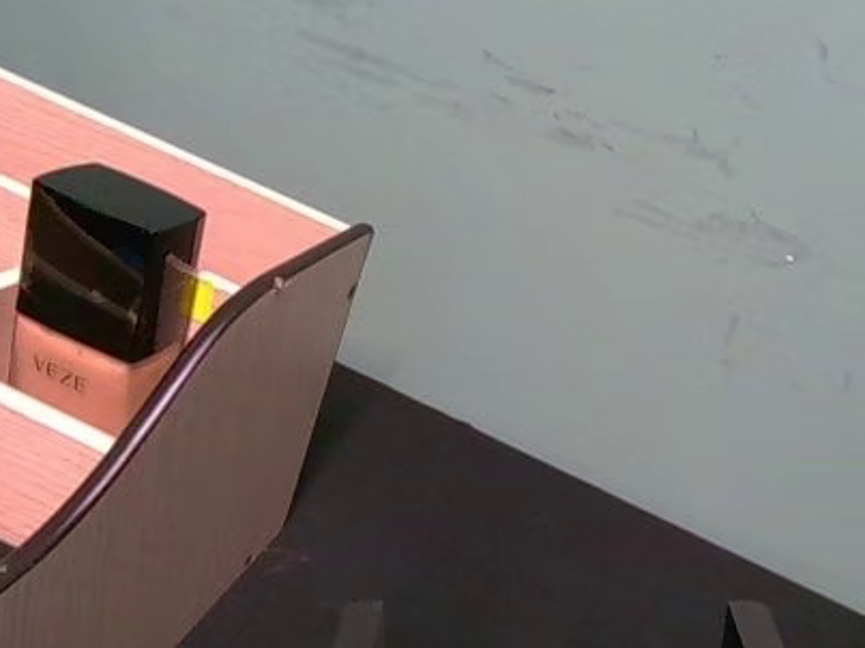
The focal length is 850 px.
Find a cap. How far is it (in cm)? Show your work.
Location: (108, 267)
Edges: (95, 349), (122, 173)
Apparent size = √((122 − 95)² + (349 − 173)²) = 178 px
True size ≈ 4.9 cm
Depth = focal length × true size / apparent size = 850 × 4.9 / 178 = 23.4 cm
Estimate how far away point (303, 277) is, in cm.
24.6
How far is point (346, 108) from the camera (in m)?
0.442
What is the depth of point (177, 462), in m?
0.219
